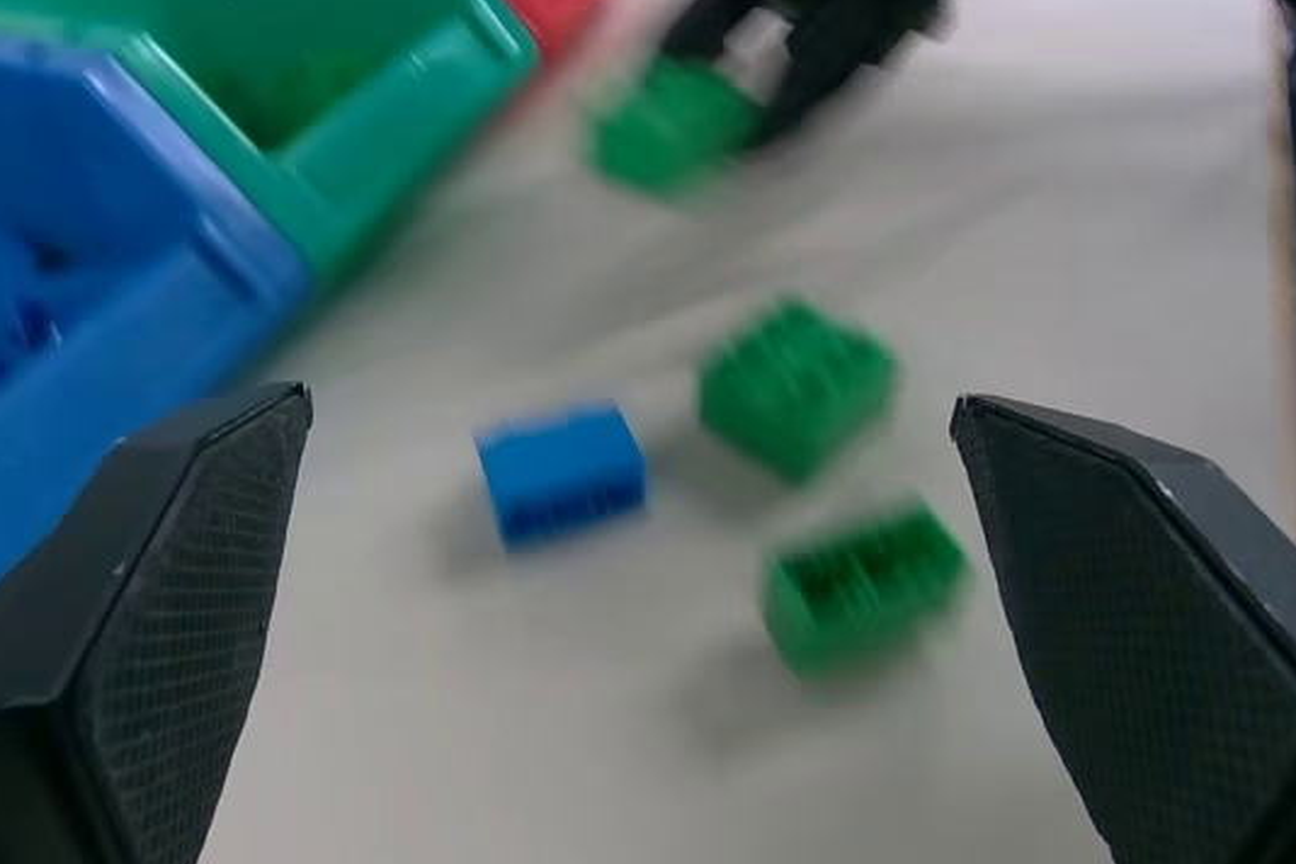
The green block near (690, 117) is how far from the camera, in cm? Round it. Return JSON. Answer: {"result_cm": 28}
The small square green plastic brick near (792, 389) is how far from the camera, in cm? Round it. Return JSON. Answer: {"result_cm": 20}
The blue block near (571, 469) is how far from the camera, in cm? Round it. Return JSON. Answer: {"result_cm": 19}
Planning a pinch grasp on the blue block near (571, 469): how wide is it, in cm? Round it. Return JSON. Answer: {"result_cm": 3}
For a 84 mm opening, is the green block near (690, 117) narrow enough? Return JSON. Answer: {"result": true}
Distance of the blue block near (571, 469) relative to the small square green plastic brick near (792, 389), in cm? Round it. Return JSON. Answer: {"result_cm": 5}
